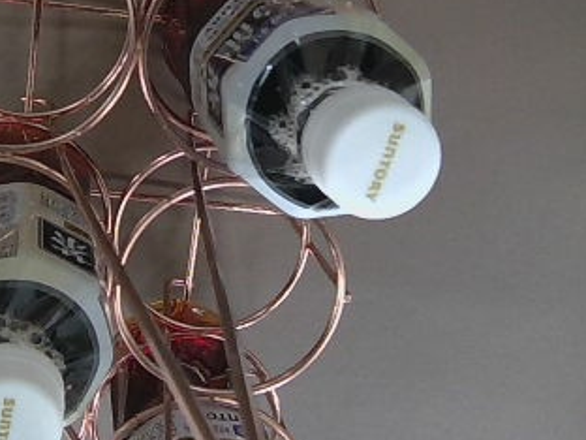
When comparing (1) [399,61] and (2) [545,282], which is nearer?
(1) [399,61]

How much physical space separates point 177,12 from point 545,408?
0.293 m

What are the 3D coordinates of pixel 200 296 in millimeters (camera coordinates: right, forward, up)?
(-48, 458, -40)

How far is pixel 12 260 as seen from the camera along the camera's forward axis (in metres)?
0.271

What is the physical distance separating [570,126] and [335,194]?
0.252 m

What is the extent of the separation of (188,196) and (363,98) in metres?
0.223

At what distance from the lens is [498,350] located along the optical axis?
48.6 centimetres

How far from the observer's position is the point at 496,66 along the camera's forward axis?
0.429 m

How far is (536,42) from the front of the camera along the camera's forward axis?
42.6 centimetres

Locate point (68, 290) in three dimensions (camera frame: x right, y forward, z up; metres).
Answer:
(-0.070, 0.269, -0.022)

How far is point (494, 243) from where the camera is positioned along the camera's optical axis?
463mm

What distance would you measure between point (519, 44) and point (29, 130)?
0.235 m

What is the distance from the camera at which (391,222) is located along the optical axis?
1.488 ft

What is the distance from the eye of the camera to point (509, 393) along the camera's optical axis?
496 mm

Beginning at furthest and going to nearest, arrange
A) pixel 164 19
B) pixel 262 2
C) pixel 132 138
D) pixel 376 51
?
pixel 132 138, pixel 164 19, pixel 262 2, pixel 376 51

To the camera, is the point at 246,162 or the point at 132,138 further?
the point at 132,138

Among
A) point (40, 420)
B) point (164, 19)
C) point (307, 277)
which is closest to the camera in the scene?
point (40, 420)

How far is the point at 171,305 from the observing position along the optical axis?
446mm

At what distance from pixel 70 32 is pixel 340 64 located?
197 mm

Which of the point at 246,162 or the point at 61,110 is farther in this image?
the point at 61,110

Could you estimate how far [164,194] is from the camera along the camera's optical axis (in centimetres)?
43.5

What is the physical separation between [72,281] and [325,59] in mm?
106

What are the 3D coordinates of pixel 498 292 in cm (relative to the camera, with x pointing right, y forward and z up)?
(10.4, 47.3, -3.6)
